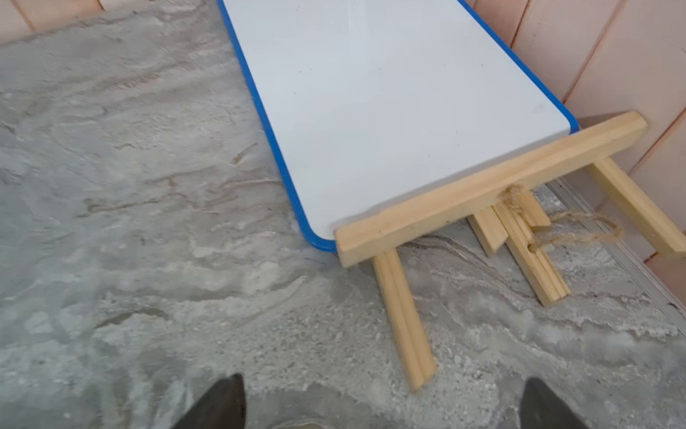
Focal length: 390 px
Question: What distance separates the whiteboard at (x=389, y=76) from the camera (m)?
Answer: That's 0.311 m.

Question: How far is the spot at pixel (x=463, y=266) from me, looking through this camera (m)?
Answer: About 0.246 m.

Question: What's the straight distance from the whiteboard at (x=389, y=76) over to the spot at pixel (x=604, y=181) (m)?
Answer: ~0.178 m

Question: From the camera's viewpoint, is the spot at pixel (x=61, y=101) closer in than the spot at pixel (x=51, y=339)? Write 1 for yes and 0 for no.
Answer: 0

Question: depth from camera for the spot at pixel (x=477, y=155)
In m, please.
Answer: Close to 0.264 m.

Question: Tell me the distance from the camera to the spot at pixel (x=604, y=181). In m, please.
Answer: Its depth is about 0.252 m.

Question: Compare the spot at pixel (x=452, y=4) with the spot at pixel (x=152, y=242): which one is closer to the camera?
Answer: It looks like the spot at pixel (x=152, y=242) is nearer.

